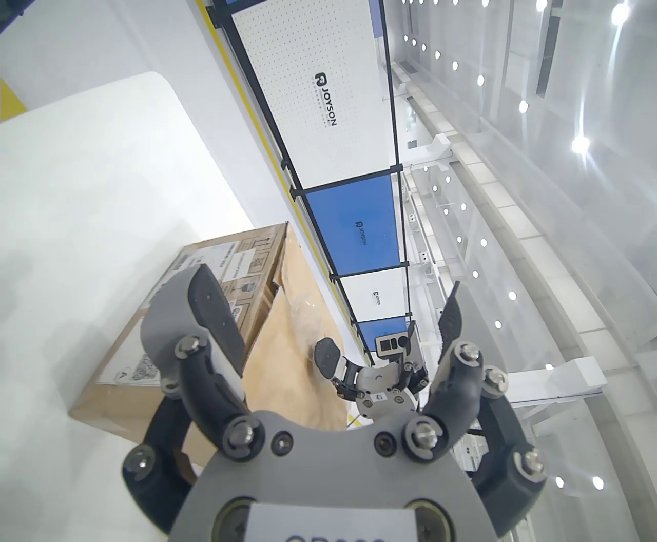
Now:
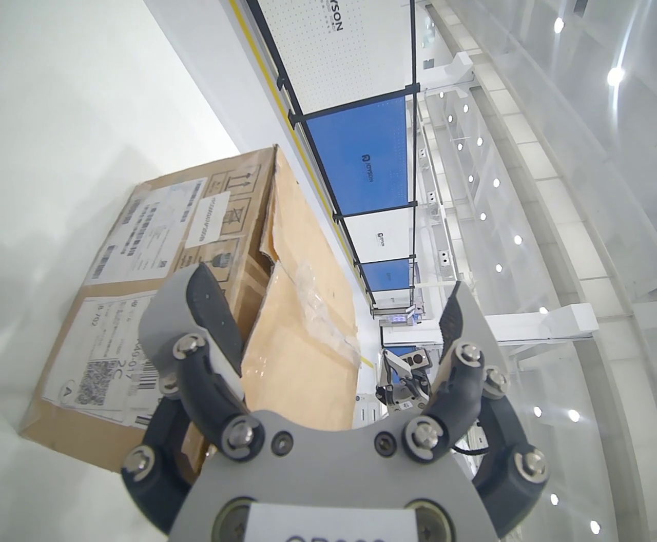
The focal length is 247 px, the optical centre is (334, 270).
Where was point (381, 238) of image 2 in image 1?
[376, 297]
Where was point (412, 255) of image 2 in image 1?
[409, 313]
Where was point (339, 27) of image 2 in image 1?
[333, 123]
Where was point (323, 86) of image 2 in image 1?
[320, 167]
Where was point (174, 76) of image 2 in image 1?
[212, 172]
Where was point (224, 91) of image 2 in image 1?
[236, 171]
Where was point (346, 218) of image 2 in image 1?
[342, 278]
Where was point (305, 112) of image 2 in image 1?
[304, 187]
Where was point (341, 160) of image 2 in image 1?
[336, 226]
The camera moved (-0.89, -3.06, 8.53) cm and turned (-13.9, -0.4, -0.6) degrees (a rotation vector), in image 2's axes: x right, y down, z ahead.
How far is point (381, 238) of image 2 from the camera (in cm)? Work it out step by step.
Match in image 1: (376, 297)
Lens distortion: small
With the camera's turn undone = (376, 297) rotated by (13.9, 0.4, 0.6) degrees = (378, 237)
Shift in x = 378 - 381 = -3 px, too small to triangulate
Depth ≈ 383.0 cm
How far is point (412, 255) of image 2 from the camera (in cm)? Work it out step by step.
Match in image 1: (409, 313)
Lens distortion: small
With the camera's turn undone = (409, 313) rotated by (13.9, 0.4, 0.6) degrees = (410, 253)
Shift in x = 410 - 412 = -2 px, too small to triangulate
Depth ≈ 424.1 cm
